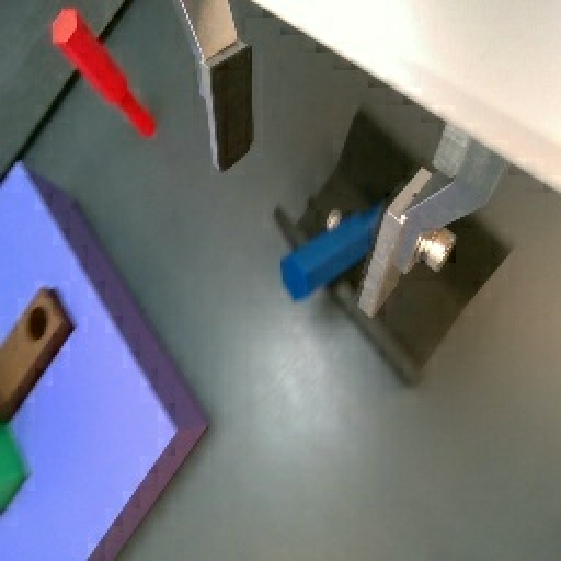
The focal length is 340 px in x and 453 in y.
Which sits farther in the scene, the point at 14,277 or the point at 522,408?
the point at 14,277

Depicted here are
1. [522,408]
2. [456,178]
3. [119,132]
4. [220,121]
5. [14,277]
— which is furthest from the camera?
[119,132]

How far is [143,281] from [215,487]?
5.72 inches

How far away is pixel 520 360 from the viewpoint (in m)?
0.224

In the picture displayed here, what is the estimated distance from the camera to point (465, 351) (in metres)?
0.233

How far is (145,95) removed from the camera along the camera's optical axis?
0.340 meters

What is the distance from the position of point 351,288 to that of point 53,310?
0.709ft

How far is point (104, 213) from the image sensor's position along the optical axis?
1.077 feet

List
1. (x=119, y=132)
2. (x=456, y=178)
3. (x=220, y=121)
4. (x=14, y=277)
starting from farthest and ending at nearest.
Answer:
(x=119, y=132), (x=14, y=277), (x=220, y=121), (x=456, y=178)

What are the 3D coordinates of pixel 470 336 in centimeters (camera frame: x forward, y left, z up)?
(23.4, -13.5, -2.7)

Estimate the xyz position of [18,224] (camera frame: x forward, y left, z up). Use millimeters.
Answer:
(281, 211, 36)

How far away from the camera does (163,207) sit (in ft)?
1.026

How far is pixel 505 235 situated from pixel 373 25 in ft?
0.715

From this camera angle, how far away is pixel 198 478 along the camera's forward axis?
264 mm

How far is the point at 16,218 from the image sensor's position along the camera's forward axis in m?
0.282

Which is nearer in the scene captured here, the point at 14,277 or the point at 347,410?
the point at 347,410

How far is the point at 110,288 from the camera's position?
0.914ft

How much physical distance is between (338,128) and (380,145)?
56 millimetres

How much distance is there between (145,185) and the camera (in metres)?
0.322

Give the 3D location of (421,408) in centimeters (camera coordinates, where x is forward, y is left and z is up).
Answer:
(23.4, -10.1, -6.5)

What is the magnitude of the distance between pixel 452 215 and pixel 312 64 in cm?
24.0

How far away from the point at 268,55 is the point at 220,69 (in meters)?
0.191

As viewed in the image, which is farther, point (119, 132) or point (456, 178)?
point (119, 132)
